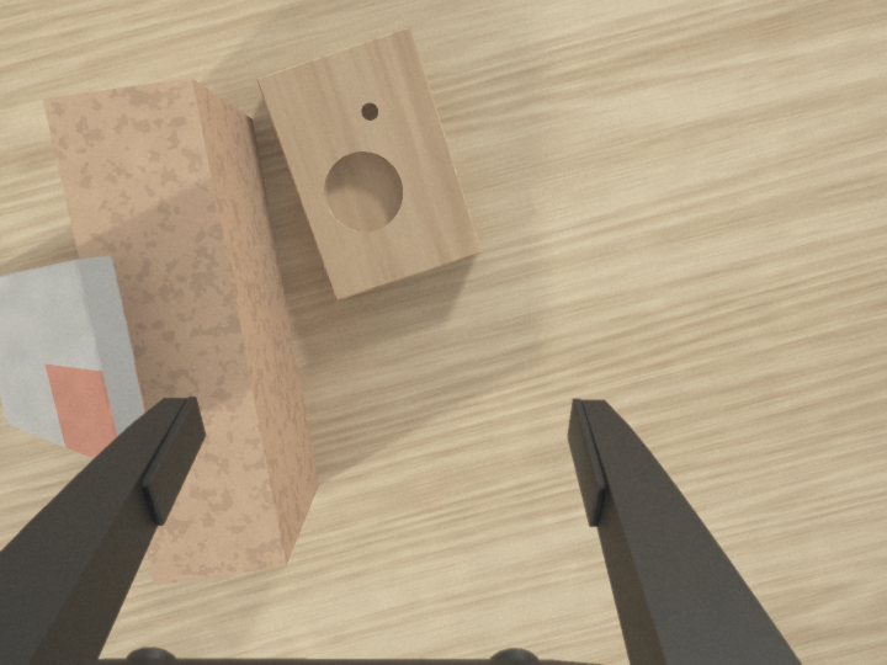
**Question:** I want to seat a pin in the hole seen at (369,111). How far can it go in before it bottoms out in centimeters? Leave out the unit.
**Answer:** 0.6

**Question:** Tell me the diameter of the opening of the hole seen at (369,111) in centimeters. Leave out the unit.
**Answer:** 0.5

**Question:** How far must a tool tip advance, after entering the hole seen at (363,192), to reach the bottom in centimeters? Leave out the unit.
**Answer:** 0.6

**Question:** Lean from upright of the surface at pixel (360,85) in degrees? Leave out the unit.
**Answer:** 90

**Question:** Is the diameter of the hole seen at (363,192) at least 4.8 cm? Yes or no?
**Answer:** No

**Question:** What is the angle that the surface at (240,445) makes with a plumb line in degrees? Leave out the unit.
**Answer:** 90

